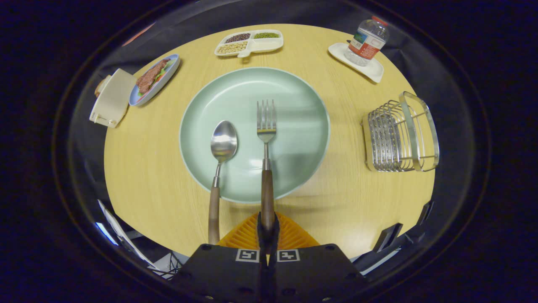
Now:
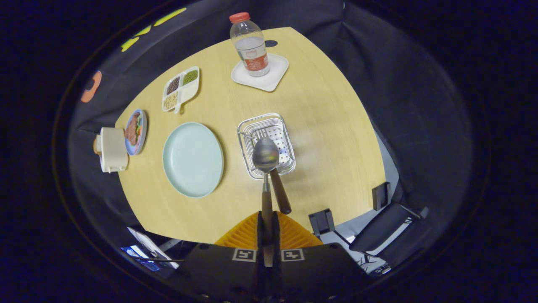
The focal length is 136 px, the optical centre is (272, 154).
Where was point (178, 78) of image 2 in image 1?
[247, 33]
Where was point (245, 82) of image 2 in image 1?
[346, 62]
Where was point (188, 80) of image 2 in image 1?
[264, 37]
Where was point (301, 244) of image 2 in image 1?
on the gripper
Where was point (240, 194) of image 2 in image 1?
[325, 203]
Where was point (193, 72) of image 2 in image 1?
[271, 33]
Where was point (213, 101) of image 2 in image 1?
[304, 64]
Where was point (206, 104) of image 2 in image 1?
[291, 63]
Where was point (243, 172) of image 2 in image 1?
[341, 168]
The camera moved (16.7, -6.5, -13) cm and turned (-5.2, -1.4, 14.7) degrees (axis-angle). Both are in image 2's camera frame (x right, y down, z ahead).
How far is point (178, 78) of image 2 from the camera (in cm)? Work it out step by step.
Match in image 1: (247, 33)
Lens distortion: too large to triangulate
Estimated depth ≈ 30.3 cm
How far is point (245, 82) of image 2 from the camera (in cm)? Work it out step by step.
Match in image 1: (346, 62)
Lens distortion: too large to triangulate
Estimated depth ≈ 29.4 cm
